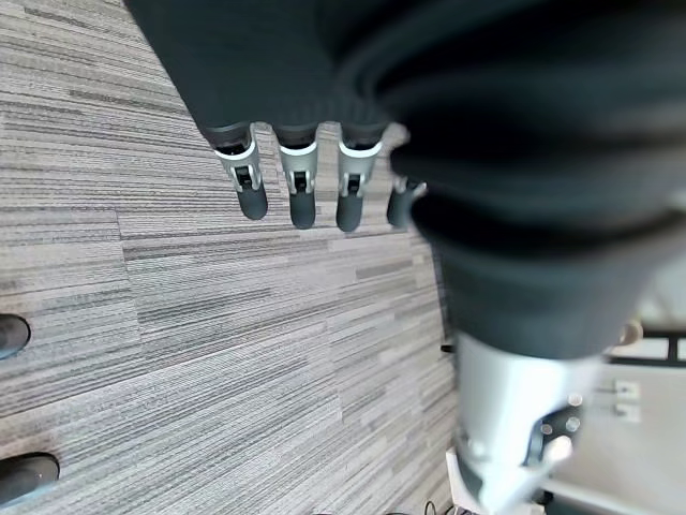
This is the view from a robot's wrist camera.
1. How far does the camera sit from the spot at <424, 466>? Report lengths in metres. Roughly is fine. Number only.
1.16
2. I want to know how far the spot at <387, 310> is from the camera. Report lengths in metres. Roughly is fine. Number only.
1.07
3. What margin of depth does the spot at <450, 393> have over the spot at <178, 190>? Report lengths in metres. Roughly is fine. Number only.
0.66
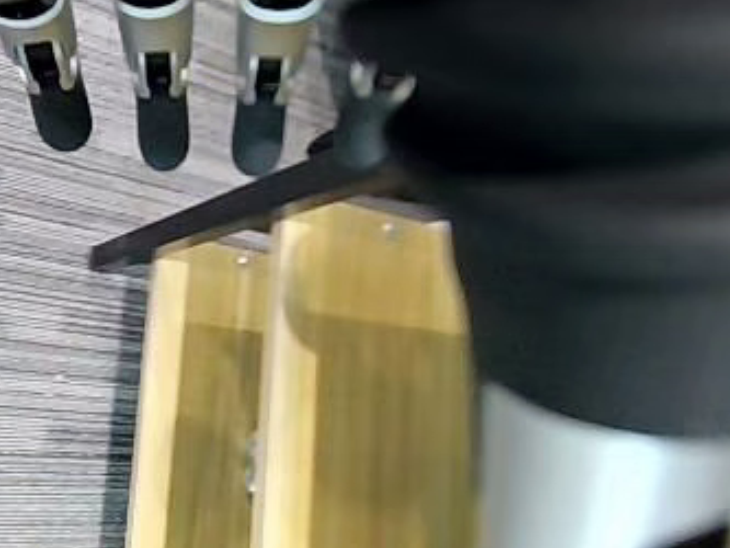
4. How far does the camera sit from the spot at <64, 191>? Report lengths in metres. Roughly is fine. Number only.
0.62
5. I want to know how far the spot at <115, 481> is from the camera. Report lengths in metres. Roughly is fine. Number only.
0.64
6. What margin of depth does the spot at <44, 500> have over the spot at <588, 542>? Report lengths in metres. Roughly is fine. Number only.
0.51
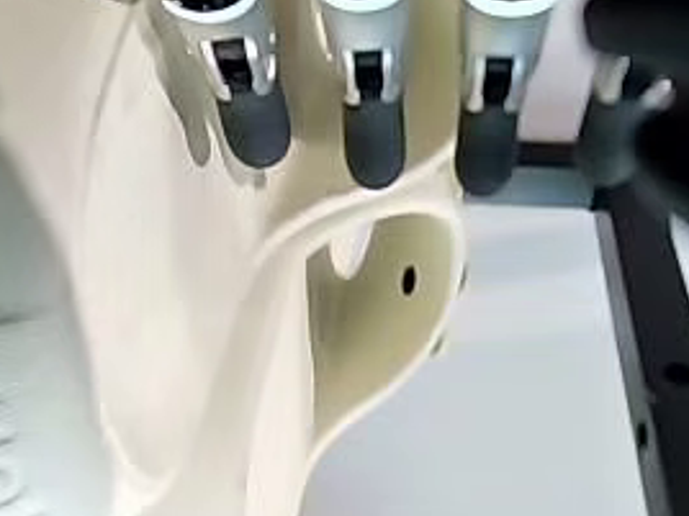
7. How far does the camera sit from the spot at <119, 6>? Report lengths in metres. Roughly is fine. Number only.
0.12
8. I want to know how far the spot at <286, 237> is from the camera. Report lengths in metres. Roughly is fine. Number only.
0.17
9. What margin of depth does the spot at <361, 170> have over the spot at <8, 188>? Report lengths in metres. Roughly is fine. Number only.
0.05
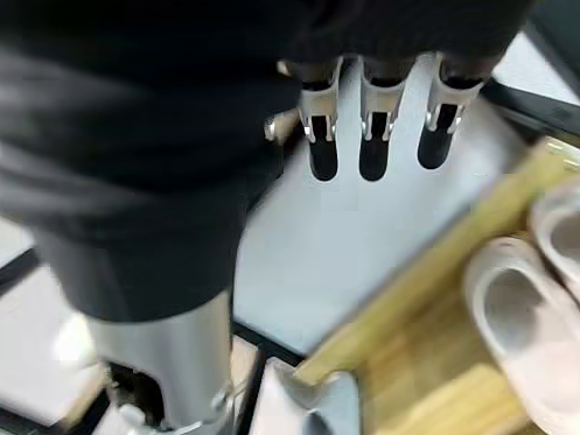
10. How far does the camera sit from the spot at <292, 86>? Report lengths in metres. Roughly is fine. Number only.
0.07
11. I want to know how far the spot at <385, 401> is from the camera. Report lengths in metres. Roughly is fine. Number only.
0.55
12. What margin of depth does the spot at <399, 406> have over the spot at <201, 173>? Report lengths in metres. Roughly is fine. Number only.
0.46
